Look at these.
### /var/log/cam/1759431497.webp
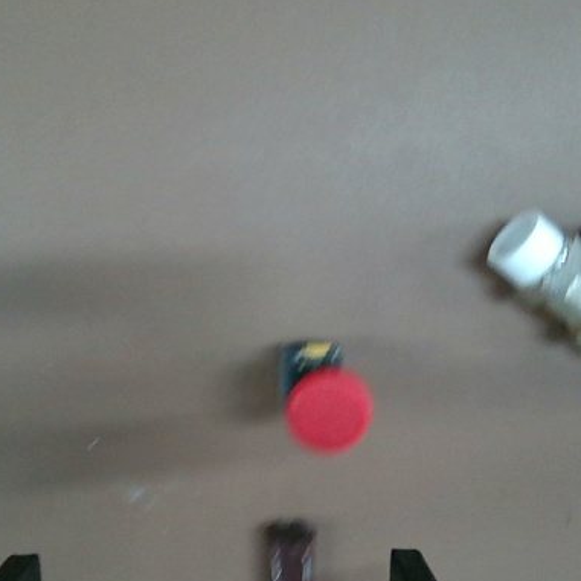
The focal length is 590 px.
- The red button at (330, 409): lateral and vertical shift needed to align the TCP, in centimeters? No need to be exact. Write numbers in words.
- Right by four centimetres, up by two centimetres
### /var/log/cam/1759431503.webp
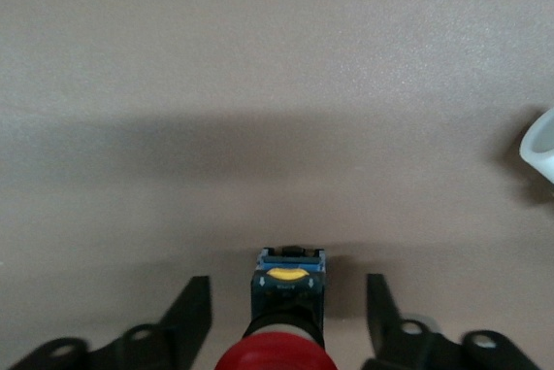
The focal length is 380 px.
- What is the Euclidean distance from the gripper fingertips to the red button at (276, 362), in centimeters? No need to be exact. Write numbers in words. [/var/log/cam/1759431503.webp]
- Six centimetres
